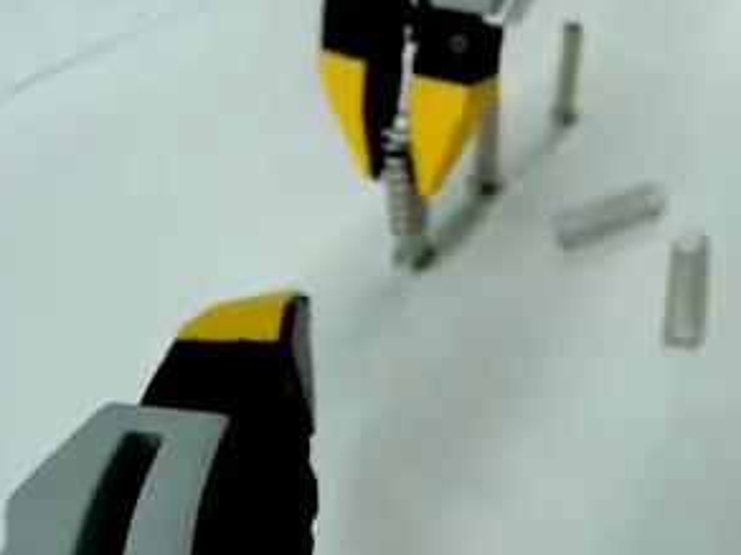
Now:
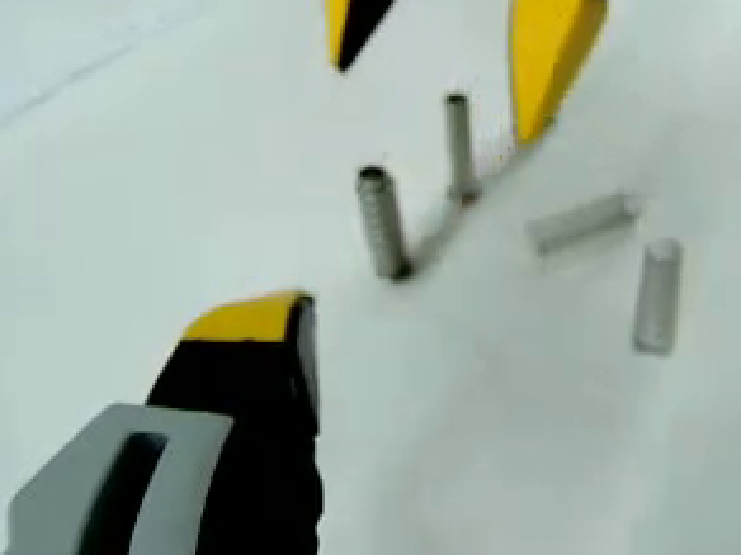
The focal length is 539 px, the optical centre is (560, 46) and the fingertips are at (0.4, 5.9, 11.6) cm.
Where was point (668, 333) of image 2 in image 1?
[698, 327]
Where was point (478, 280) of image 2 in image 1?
[500, 270]
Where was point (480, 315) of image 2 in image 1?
[503, 305]
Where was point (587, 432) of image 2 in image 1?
[607, 423]
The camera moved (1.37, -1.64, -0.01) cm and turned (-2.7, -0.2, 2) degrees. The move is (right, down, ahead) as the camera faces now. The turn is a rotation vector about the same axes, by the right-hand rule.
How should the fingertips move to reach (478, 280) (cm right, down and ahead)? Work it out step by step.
Match in image 1: (500, 270)
Lens distortion: too large to triangulate
Estimated depth ≈ 21.1 cm
Right of the camera ≈ -3.5 cm
Down from the camera ≈ 9.9 cm
Offset = (right, down, depth) − fingertips = (-3.5, 9.9, 21.1) − (0.4, 5.9, 11.6) = (-3.9, 4.0, 9.5) cm
Is that point where the fingertips would close? no
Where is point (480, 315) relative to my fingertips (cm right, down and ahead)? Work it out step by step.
Match in image 1: (503, 305)
Lens distortion: too large to triangulate
Estimated depth ≈ 19.5 cm
Right of the camera ≈ -3.2 cm
Down from the camera ≈ 10.8 cm
Offset = (right, down, depth) − fingertips = (-3.2, 10.8, 19.5) − (0.4, 5.9, 11.6) = (-3.6, 4.9, 7.9) cm
Is that point where the fingertips would close? no
